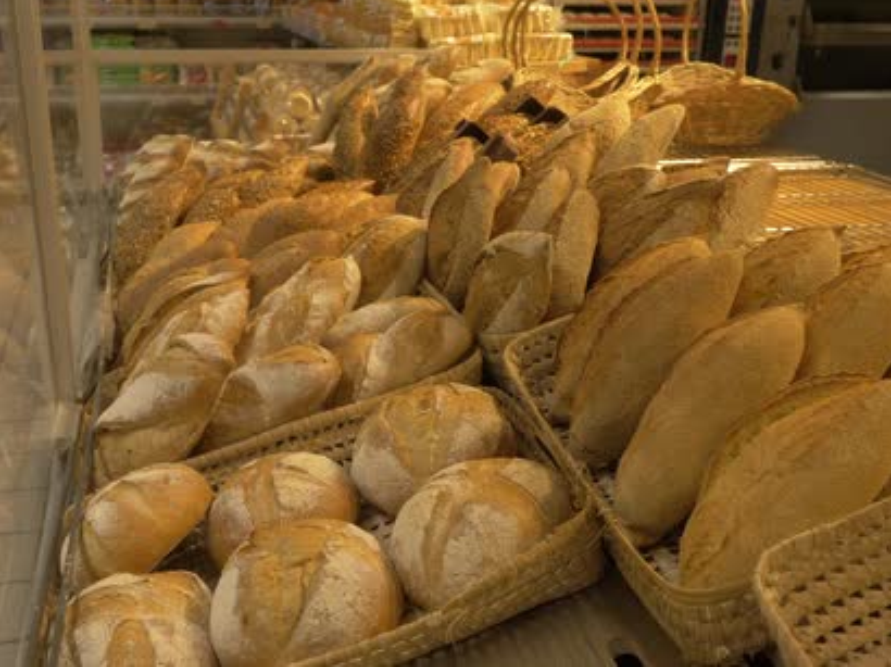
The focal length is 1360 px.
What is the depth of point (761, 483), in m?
1.12
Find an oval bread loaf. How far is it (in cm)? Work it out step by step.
Location: (424, 439)
Endpoints: (353, 474), (496, 407)
Size in the image = √((496 - 353)² + (474 - 407)²) = 158 px
Real size ≈ 15.9 cm
Distance = focal length × real size / size in the image = 1360 × 15.9 / 158 = 136.9 cm
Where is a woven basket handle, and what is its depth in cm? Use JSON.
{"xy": [744, 11], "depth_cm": 236.2}
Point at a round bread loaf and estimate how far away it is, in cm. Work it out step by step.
Location: (474, 524)
Endpoints: (398, 570), (557, 474)
Size in the image = √((557 - 398)² + (570 - 474)²) = 186 px
Real size ≈ 16.9 cm
Distance = focal length × real size / size in the image = 1360 × 16.9 / 186 = 123.6 cm
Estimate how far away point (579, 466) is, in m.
1.30
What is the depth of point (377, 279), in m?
1.74
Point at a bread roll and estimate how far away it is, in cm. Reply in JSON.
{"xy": [800, 476], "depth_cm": 111.7}
